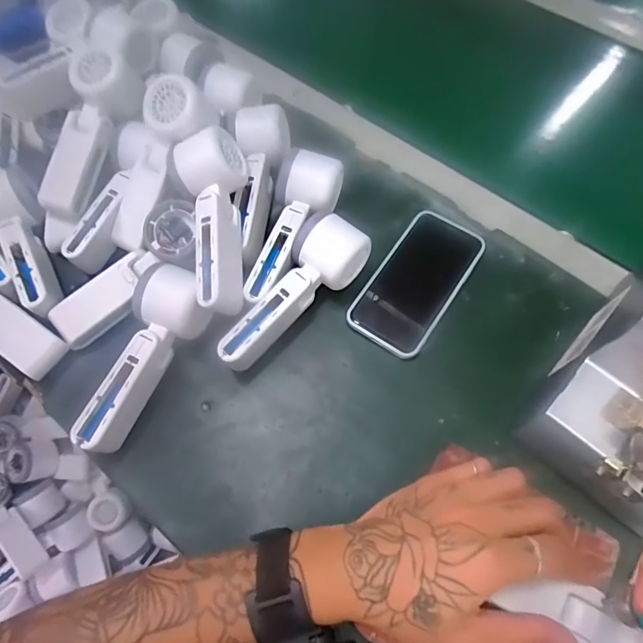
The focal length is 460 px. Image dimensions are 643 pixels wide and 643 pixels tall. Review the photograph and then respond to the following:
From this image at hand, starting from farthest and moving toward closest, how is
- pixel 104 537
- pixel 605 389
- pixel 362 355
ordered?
pixel 104 537 → pixel 362 355 → pixel 605 389

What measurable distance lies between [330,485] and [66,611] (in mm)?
191

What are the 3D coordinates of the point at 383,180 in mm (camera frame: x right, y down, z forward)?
(64, -146, 478)

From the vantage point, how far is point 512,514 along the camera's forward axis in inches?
11.11

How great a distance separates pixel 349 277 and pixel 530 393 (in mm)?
188

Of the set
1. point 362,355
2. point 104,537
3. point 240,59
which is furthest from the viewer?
point 104,537

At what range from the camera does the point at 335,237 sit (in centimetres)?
40.4

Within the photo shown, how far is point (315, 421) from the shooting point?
391mm

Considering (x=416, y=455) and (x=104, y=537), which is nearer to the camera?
(x=416, y=455)

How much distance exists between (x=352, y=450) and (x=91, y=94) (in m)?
0.40

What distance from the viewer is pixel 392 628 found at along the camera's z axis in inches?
10.50

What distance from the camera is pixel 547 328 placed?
16.39 inches

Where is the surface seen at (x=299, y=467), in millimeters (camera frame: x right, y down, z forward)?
(-18, 120, 379)

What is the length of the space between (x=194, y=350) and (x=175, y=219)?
118 millimetres

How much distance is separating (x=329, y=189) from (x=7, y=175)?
30.3cm

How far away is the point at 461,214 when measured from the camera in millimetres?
461

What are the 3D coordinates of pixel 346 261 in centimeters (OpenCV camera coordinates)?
(2.2, -5.3, 40.2)

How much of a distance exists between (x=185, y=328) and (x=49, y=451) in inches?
16.95

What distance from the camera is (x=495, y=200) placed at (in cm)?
48.3

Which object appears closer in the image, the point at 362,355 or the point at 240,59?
the point at 362,355

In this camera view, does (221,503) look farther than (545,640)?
Yes

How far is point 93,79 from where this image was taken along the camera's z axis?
0.43 metres

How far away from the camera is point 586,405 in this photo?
1.028 ft
